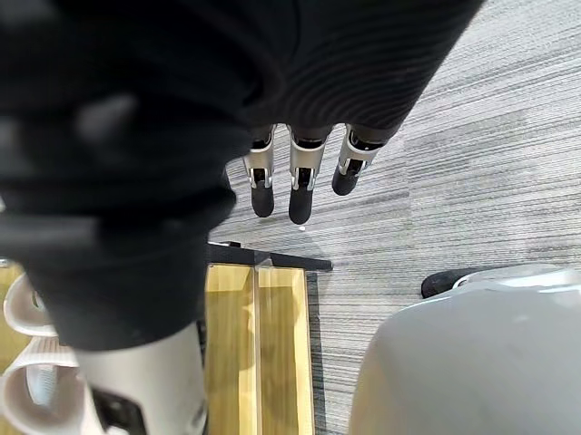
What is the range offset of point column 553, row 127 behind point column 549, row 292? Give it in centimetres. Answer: 30.5
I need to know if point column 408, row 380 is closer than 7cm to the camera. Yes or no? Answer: no
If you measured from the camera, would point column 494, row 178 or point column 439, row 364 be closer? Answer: point column 439, row 364
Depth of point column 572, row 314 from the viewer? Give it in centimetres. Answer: 13.4
